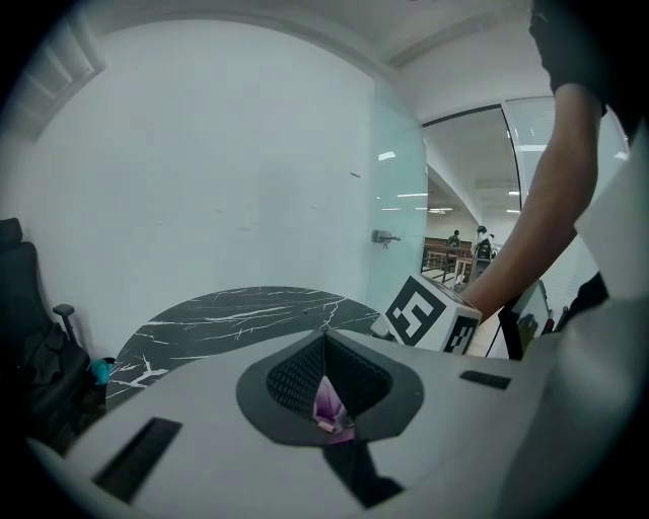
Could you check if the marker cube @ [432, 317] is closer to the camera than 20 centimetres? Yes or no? yes
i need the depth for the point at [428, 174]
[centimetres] 191.4
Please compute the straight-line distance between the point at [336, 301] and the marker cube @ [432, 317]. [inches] 22.1
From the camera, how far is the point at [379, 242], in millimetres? 902
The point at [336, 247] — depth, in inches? 37.2
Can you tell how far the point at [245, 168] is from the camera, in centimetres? 63.1
